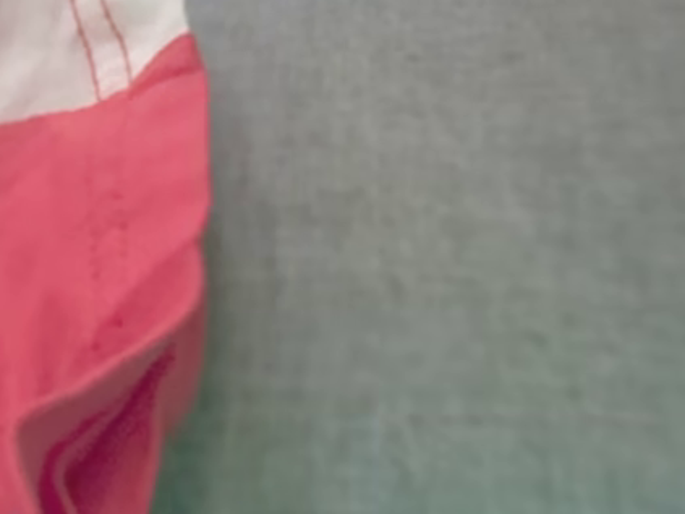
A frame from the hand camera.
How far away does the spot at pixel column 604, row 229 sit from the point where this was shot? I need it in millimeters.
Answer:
126 mm
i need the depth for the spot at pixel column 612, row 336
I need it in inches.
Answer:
5 in
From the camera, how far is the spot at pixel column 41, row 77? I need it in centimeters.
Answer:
14 cm
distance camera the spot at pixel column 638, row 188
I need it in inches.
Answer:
5 in
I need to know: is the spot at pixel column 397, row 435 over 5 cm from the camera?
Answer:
yes
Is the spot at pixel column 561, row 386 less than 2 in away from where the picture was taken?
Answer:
no
